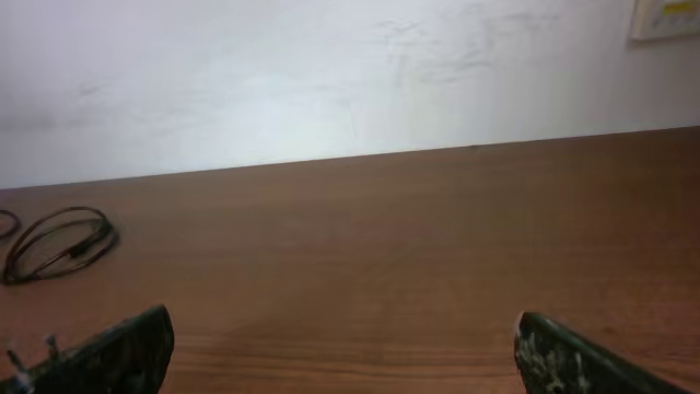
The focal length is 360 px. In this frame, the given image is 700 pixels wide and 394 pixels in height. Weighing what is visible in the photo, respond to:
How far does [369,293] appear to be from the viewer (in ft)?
1.111

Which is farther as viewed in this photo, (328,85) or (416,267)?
(328,85)

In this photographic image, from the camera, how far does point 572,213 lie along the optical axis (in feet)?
1.300

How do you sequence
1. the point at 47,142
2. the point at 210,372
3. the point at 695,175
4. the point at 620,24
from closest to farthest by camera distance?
the point at 210,372, the point at 695,175, the point at 620,24, the point at 47,142

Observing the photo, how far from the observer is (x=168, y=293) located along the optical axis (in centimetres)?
38.3

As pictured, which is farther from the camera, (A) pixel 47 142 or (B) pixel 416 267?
(A) pixel 47 142

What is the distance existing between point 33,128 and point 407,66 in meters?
0.711

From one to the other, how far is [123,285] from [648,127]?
76.7 cm

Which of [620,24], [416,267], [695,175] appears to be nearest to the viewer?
[416,267]

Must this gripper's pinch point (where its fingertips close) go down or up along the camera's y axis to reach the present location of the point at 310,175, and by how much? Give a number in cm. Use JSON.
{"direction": "up", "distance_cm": 6.8}

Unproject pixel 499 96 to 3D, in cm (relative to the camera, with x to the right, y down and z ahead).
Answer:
(23.6, -15.3, 54.7)

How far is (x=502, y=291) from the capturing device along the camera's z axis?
0.316 meters

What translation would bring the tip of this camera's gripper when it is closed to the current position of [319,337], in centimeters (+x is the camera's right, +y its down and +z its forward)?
(-2.3, 8.7, 20.9)

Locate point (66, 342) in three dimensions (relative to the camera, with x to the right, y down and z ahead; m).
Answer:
(-0.274, 0.143, 0.343)

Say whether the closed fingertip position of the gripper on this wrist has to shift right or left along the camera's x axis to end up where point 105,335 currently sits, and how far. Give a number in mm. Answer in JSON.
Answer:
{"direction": "left", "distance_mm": 50}

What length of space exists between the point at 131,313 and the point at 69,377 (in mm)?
362

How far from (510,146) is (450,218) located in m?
0.233

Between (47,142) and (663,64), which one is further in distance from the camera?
(47,142)

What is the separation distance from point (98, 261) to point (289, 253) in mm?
262

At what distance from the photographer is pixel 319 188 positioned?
54.6 centimetres

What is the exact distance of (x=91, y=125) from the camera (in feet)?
2.159

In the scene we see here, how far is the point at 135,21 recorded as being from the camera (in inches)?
21.79

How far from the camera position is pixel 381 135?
602mm

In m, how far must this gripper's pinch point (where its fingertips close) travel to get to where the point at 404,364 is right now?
0.204

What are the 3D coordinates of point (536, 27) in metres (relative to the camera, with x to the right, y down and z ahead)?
(0.267, -0.236, 0.495)

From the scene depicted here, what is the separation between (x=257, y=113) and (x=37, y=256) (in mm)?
378

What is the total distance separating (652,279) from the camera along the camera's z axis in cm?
30.3
